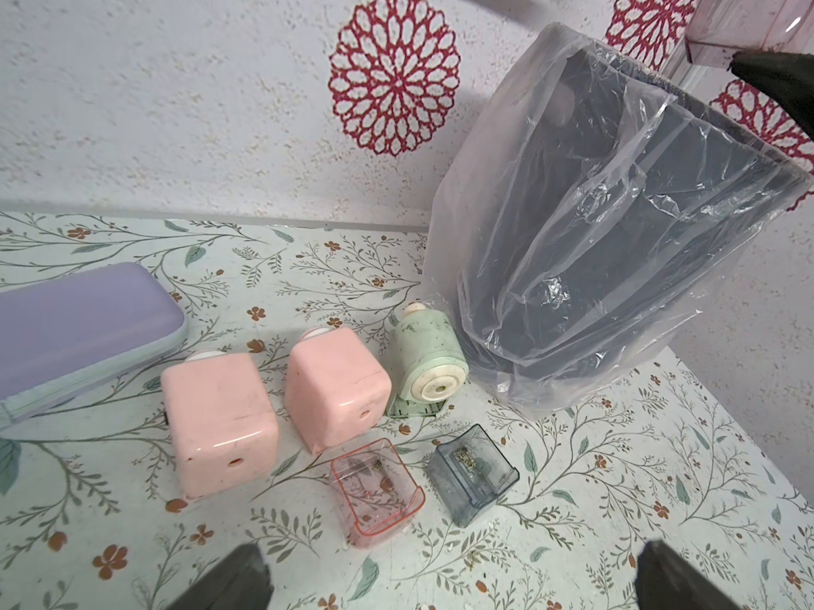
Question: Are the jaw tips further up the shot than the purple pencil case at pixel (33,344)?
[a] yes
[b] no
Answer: b

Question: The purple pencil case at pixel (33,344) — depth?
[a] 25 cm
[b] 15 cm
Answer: a

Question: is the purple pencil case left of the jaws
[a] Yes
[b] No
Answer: a

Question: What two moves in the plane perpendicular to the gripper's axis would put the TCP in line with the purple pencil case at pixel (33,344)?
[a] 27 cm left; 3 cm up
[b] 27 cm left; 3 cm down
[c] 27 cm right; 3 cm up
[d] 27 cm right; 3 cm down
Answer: b

